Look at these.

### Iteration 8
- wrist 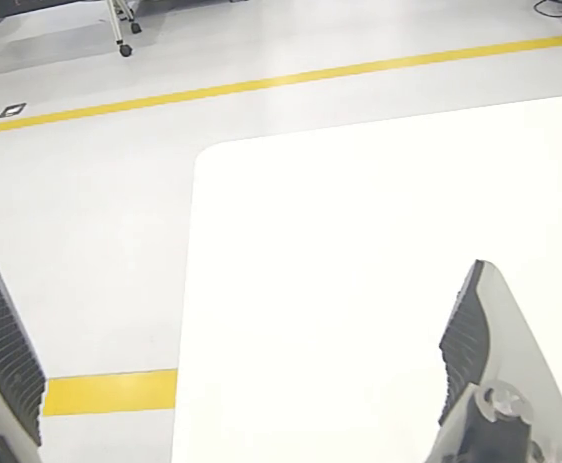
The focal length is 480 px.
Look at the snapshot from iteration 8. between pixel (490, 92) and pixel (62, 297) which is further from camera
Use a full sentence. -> Comparing pixel (490, 92) with pixel (62, 297), the object at greater depth is pixel (490, 92).
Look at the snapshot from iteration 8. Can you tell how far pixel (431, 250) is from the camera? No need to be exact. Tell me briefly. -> The depth of pixel (431, 250) is 0.4 m.

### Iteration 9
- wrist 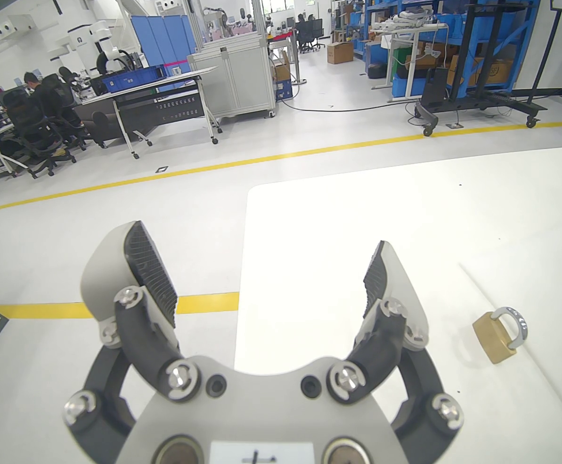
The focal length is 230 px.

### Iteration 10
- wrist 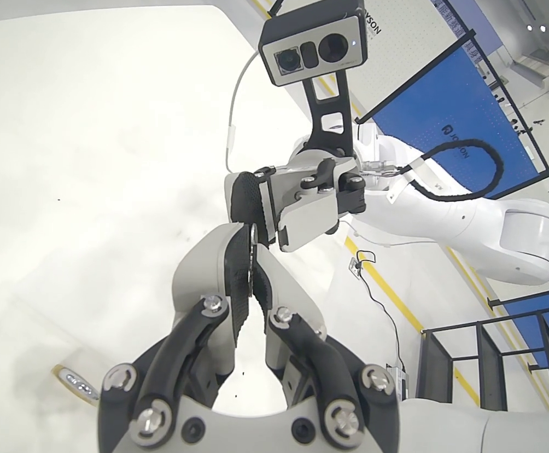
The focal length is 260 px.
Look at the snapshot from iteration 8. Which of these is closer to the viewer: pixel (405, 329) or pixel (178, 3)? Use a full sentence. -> Pixel (405, 329) and pixel (178, 3) differ in depth, and the closer of them is pixel (405, 329).

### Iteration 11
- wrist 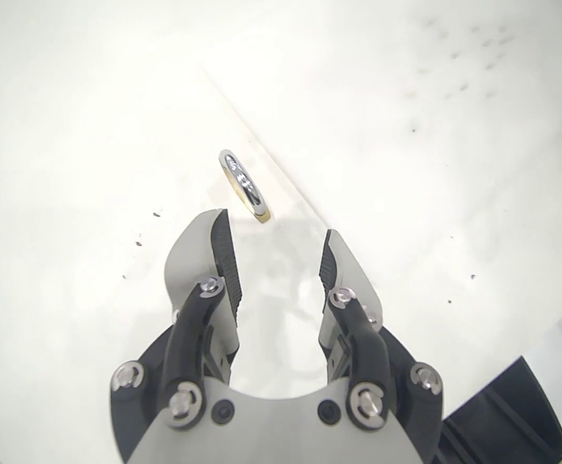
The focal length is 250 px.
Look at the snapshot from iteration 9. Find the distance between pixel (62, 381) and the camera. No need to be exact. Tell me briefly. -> Along the camera's viewing axis, pixel (62, 381) is 1.0 m out.

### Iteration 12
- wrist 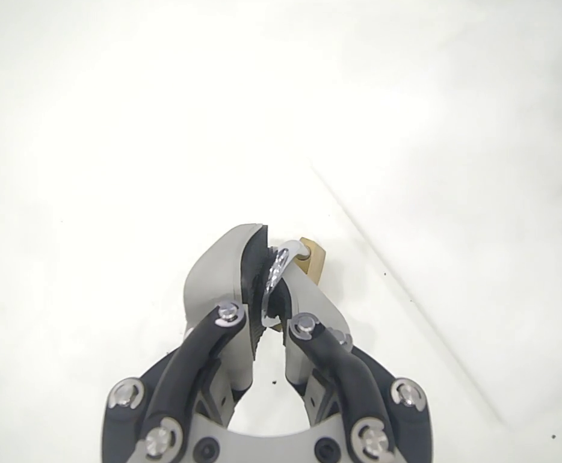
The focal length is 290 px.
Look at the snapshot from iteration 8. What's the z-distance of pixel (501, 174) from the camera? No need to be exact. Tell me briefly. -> Measured from the camera, pixel (501, 174) is 0.4 m away.

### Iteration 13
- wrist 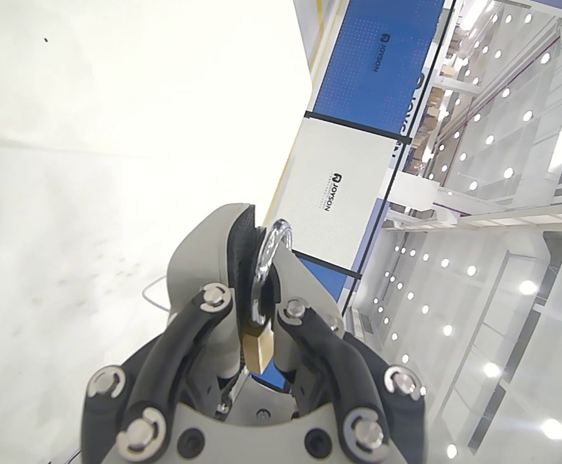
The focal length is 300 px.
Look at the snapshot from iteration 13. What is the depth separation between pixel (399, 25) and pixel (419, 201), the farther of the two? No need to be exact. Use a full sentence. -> The distance from the camera to pixel (419, 201) minus the distance to pixel (399, 25) comes out to 3.4 m.
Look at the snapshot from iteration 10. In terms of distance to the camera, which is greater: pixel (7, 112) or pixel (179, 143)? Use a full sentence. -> From the camera's viewpoint, the farther of pixel (7, 112) and pixel (179, 143) is pixel (179, 143).
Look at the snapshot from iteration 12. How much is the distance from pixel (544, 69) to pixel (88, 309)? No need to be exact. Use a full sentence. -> Measured point to point, pixel (544, 69) and pixel (88, 309) are 0.3 m apart.
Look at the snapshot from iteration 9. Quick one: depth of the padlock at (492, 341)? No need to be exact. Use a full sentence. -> From the lens, the padlock at (492, 341) is about 0.2 m away.
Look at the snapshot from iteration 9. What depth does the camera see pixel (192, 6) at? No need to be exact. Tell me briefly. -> Measured from the camera, pixel (192, 6) is 2.3 m away.
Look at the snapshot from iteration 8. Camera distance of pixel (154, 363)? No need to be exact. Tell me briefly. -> The camera sees pixel (154, 363) at a depth of 1.2 m.
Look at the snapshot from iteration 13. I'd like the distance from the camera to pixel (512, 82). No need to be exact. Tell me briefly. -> Pixel (512, 82) has a depth from the camera of 6.8 m.
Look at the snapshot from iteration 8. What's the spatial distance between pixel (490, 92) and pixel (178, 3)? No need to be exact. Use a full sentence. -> Measured in 3D, the distance from pixel (490, 92) to pixel (178, 3) is 2.3 m.
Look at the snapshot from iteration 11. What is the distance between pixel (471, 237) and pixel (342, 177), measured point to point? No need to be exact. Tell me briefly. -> The distance of pixel (471, 237) from pixel (342, 177) is about 0.1 m.
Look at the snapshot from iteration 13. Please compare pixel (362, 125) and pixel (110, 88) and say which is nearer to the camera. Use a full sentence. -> In the depth comparison of pixel (362, 125) and pixel (110, 88), the closer one is pixel (110, 88).
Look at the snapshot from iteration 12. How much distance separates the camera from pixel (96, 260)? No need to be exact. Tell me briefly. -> From the lens, pixel (96, 260) is about 0.2 m away.
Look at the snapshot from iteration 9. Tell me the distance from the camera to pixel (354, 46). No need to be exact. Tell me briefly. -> The picture puts pixel (354, 46) at a depth of 5.7 m.
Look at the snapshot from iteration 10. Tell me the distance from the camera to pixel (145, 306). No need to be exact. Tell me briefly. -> By my estimate, pixel (145, 306) is 0.3 m from the camera.
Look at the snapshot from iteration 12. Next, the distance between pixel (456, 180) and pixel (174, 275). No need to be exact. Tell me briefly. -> The 3D distance between pixel (456, 180) and pixel (174, 275) comes to 0.2 m.
